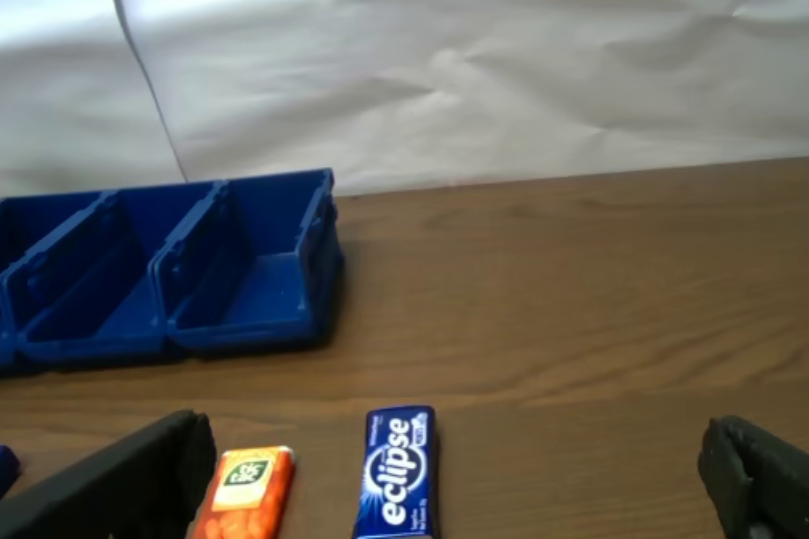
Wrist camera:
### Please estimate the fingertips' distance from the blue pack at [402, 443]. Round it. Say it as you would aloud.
Eight inches

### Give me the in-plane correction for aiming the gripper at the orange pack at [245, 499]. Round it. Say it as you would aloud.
Four inches left, six inches down

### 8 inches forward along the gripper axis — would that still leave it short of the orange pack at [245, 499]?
No

